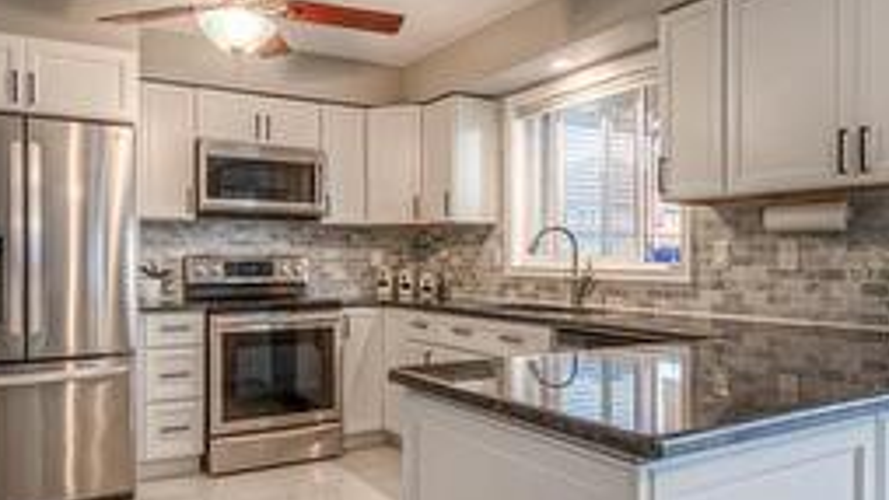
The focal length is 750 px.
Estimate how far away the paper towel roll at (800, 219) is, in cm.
263.1
